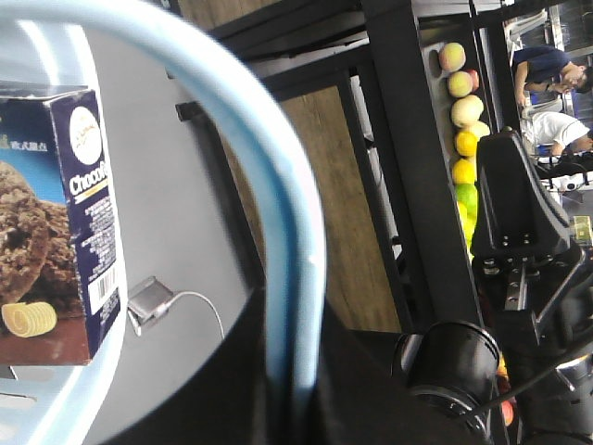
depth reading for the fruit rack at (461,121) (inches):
53
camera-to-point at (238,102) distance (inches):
3
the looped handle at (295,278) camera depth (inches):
3
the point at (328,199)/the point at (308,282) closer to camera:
point at (308,282)
